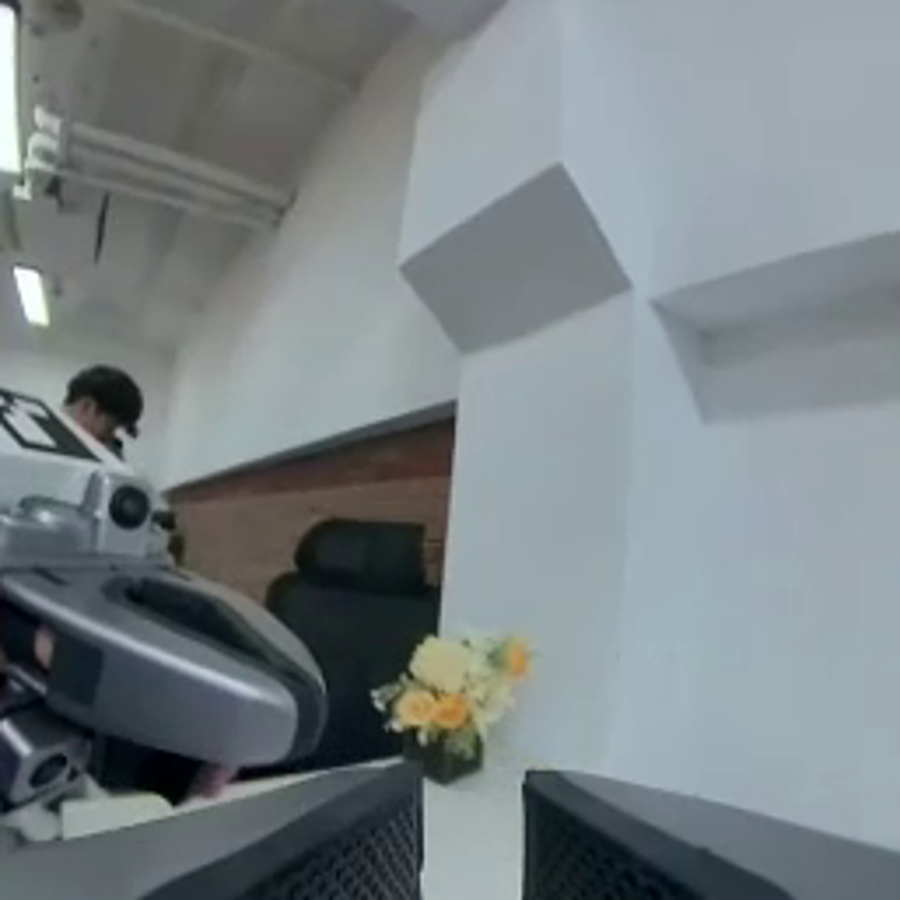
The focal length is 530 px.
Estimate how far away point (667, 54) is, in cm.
69.3
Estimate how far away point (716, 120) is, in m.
0.631
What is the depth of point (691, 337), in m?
0.767
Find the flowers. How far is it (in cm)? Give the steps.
Position in the image: (453, 691)
Edge pixels: (404, 672), (501, 721)
Apparent size = √((501 − 404)² + (721 − 672)²) = 109 px
Physical size ≈ 12.8 cm
Depth = focal length × physical size ÷ apparent size = 530 × 12.8 ÷ 109 = 62.2 cm
